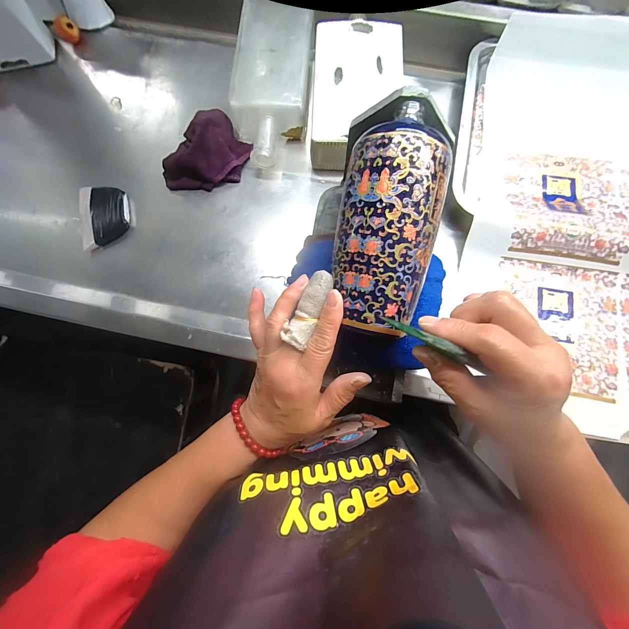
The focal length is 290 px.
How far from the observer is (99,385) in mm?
713

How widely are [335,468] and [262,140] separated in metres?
0.350

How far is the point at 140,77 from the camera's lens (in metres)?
0.402

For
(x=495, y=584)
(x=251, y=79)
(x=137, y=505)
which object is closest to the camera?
(x=495, y=584)

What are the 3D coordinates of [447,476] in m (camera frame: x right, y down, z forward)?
(0.113, 0.137, 0.244)

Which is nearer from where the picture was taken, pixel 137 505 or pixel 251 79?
pixel 137 505

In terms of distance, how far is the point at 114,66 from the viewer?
0.408 m

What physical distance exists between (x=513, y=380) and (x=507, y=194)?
279 mm

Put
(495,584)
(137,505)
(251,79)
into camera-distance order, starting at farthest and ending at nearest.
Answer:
1. (251,79)
2. (137,505)
3. (495,584)

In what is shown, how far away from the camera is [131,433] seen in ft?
2.314

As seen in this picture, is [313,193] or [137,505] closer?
[137,505]

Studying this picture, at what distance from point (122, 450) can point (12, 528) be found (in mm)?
337

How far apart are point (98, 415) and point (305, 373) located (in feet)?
2.408

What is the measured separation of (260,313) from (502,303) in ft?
0.610

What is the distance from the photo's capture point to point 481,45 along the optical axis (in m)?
0.370

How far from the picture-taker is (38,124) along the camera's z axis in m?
0.419

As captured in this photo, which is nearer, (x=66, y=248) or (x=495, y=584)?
(x=495, y=584)

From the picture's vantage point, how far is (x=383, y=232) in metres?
0.214

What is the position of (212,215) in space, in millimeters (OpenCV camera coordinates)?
(-128, -124, 359)

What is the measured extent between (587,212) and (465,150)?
15.5 centimetres

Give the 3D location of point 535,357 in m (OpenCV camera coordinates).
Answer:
(0.126, 0.025, 0.164)

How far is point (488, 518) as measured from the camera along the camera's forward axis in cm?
20.3

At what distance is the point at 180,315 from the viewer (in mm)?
334
